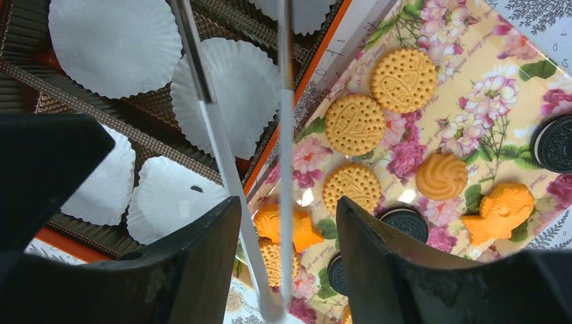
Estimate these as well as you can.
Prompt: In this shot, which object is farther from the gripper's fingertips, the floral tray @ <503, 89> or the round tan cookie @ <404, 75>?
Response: The floral tray.

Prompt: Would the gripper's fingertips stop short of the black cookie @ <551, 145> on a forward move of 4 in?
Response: Nope.

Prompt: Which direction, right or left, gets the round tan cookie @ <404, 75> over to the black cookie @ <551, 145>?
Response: Right.

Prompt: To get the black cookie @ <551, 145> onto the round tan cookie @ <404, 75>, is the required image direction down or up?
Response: Up.

